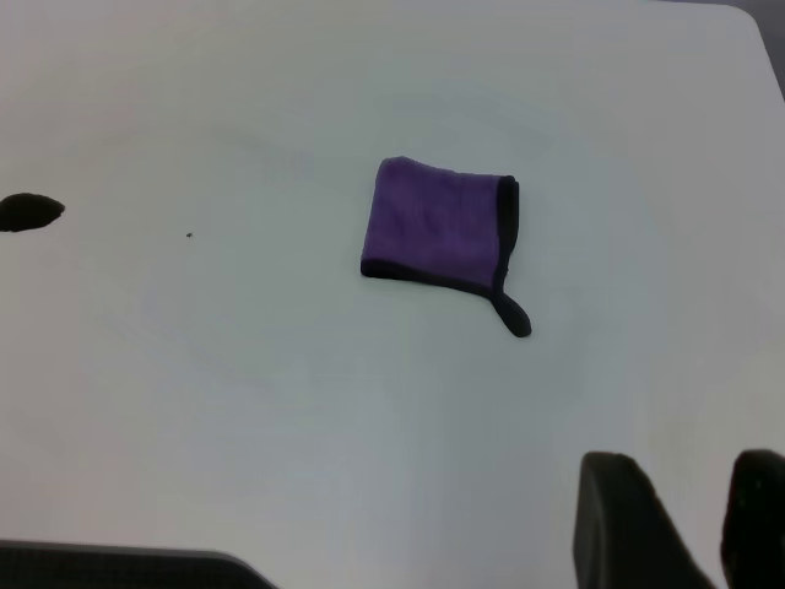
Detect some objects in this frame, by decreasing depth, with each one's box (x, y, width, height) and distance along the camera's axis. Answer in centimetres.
- black object: [0, 193, 65, 39]; 60.1 cm
- purple cloth: [361, 157, 170, 180]; 58.4 cm

